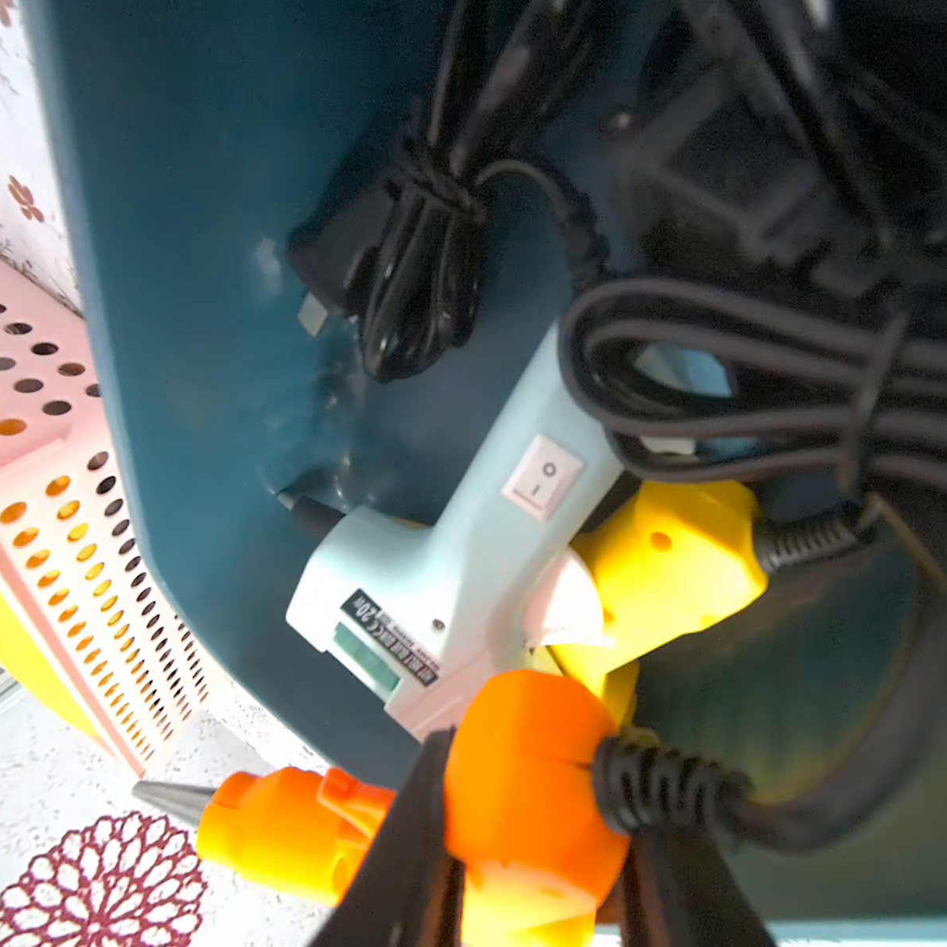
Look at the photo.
- Fingertips to the yellow glue gun at (672, 567), what's the distance, in centimetres?
- About 4.5 cm.
- How much do the fingers need to go left or right to get in line with the pale blue glue gun at (443, 589), in centimetres?
- 2.2 cm to the left.
- How far must the end effector move forward until its tips are level with the pale blue glue gun at (443, 589), in centimetres?
- About 3.0 cm.
